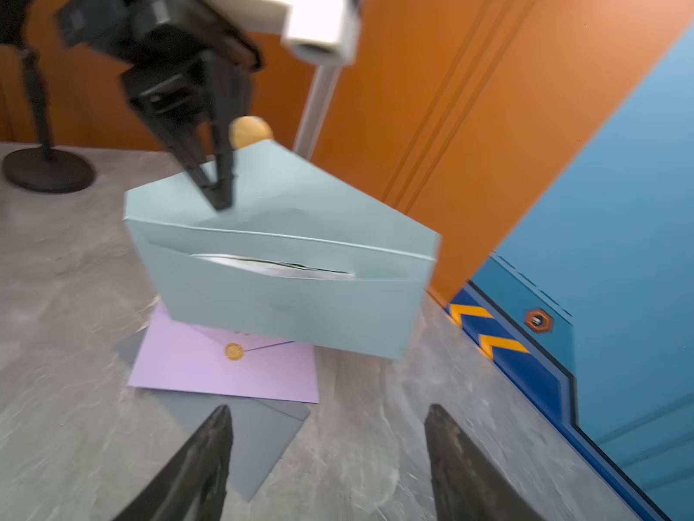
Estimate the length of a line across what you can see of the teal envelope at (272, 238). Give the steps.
Actual span ≈ 22.3 cm
Endpoints: (125, 213), (432, 267)
Span in the image = √((432 - 125)² + (267 - 213)²) = 312 px
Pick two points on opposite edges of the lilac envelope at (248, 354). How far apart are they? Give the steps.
Actual span ≈ 21.9 cm
Endpoints: (141, 344), (314, 361)
Span in the image = √((314 - 141)² + (361 - 344)²) = 174 px
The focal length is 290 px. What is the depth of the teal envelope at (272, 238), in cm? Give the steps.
Depth = focal length · actual span / span in the image = 290 · 22.3 / 312 = 20.7 cm
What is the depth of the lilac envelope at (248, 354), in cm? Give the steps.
Depth = focal length · actual span / span in the image = 290 · 21.9 / 174 = 36.5 cm
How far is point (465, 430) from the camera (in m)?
0.44
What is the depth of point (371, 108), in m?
0.76
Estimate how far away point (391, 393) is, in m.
0.44
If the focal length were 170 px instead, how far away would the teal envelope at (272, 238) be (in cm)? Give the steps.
Depth = focal length · actual span / span in the image = 170 · 22.3 / 312 = 12.2 cm
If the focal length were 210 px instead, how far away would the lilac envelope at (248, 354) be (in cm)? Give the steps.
Depth = focal length · actual span / span in the image = 210 · 21.9 / 174 = 26.4 cm
